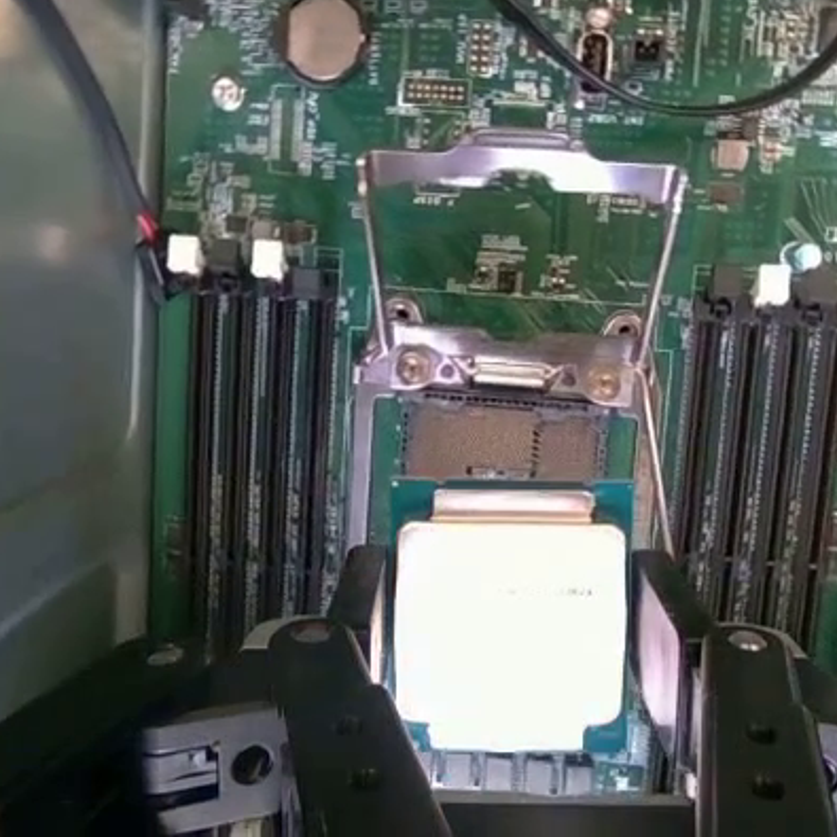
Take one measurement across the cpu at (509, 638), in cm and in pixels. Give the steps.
Physical span ≈ 4.3 cm
Opposite edges: (509, 488), (509, 751)
Span in the image = 751 − 488 = 263 px
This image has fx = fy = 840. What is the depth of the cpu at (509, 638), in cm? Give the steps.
Distance = focal length × physical span ÷ span in the image = 840 × 4.3 ÷ 263 = 13.7 cm
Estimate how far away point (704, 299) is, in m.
0.196
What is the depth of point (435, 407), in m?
0.209
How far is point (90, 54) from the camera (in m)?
0.180
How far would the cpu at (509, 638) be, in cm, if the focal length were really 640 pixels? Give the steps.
Distance = focal length × physical span ÷ span in the image = 640 × 4.3 ÷ 263 = 10.5 cm
